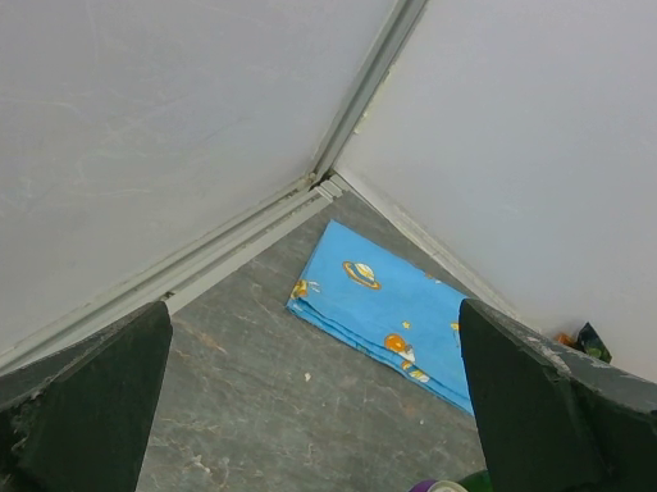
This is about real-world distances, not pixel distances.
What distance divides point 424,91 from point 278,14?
1.029ft

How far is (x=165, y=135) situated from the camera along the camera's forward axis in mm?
442

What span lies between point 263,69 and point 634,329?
0.592 m

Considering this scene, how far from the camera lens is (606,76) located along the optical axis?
22.99 inches

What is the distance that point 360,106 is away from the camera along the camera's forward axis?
2.491 feet

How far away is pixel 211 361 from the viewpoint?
505mm

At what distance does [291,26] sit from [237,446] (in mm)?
403

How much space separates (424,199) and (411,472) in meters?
0.406

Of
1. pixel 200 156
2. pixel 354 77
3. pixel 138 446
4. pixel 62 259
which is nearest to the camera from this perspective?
pixel 138 446

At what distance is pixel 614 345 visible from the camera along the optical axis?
704 millimetres

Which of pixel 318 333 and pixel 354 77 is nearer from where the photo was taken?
pixel 318 333

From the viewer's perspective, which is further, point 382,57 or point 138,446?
point 382,57

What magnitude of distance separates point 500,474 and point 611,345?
0.697 meters

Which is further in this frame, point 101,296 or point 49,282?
point 101,296

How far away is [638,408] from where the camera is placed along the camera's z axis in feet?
0.238

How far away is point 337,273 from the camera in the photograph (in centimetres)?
65.2

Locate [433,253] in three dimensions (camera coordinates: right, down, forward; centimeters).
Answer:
(16.4, 1.1, 78.7)

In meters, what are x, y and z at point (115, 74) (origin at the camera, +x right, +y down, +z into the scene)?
(-0.149, -0.119, 0.344)

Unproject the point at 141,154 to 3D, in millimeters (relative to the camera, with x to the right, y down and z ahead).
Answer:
(-163, -80, 431)

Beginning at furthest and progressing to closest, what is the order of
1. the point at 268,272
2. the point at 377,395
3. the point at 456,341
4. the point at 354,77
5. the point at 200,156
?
the point at 354,77 > the point at 456,341 > the point at 268,272 > the point at 377,395 > the point at 200,156

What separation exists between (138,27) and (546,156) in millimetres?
525

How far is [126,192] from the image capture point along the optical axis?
45.1 cm

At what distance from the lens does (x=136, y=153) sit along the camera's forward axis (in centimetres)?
42.4
